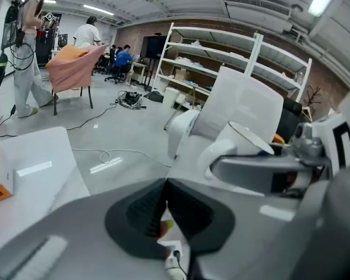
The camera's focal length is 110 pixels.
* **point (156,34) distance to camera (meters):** 2.20
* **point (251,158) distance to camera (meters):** 0.09
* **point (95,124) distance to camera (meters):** 0.94
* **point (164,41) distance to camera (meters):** 2.14
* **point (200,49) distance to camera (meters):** 1.65
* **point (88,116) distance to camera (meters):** 0.99
